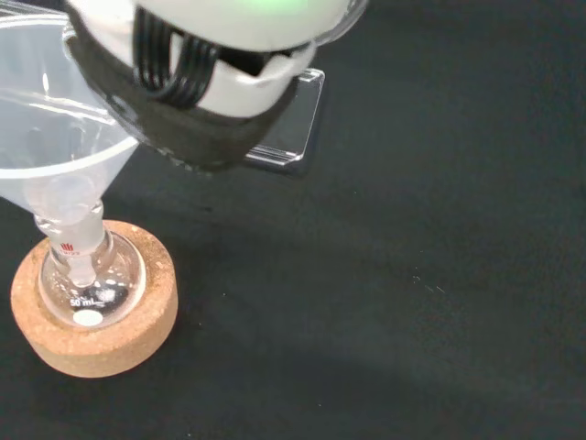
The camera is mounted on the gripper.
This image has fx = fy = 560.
- 20 cm: is point (431,129) farther than that from the camera?
- Yes
- What's the camera depth reading for point (83,223)?
- 23.6 cm
- Is point (404,272) in front of point (450,412), as seen from the camera?
- No
- what depth is point (306,294) at
- 33.0 cm
- What's the distance to point (289,355) from the camera position?
- 30.7 cm
- How far is point (115,224) from where the picture was taken?
- 31.1 cm
